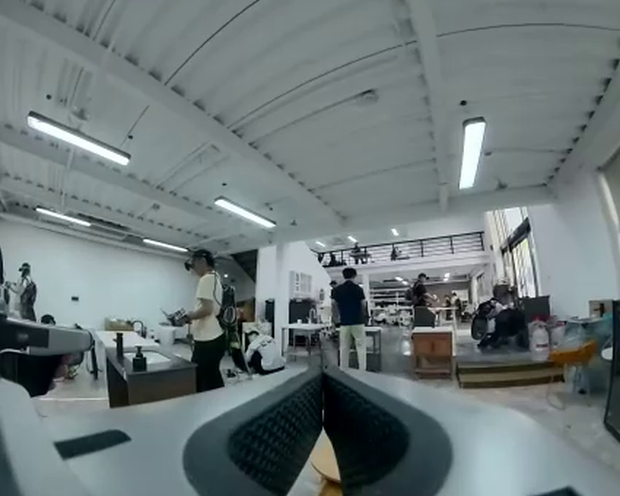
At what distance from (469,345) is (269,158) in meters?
4.941

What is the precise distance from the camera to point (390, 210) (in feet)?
13.119

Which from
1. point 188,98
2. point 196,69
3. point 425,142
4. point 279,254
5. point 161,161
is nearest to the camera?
point 196,69

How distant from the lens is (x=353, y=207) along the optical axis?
399.1cm

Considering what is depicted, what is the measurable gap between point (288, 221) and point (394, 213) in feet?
7.162

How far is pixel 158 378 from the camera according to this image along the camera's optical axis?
113.6cm

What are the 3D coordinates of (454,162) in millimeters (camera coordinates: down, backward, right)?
(-1148, -2475, 1877)

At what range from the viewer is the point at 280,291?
16.330 ft

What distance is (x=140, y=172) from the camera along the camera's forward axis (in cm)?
279.4

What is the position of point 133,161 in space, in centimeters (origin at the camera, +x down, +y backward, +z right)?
(-120.5, -250.9, -242.4)

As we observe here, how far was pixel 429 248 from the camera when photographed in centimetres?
596.5

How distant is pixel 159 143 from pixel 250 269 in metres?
4.227

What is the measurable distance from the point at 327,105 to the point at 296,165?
3.361ft

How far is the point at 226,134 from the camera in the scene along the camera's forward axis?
2127mm

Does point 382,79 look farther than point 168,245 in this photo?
No

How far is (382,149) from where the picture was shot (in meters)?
2.410

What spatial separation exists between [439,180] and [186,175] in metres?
3.633

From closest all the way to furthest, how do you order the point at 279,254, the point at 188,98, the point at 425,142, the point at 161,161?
the point at 188,98 → the point at 425,142 → the point at 161,161 → the point at 279,254

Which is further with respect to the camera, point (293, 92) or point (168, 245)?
point (168, 245)

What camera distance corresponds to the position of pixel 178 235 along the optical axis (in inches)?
208.69

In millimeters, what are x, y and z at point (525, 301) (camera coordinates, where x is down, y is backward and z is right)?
(878, -2736, 3690)

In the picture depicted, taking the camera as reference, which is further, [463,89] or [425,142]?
[425,142]

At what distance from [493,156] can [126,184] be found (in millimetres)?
5218
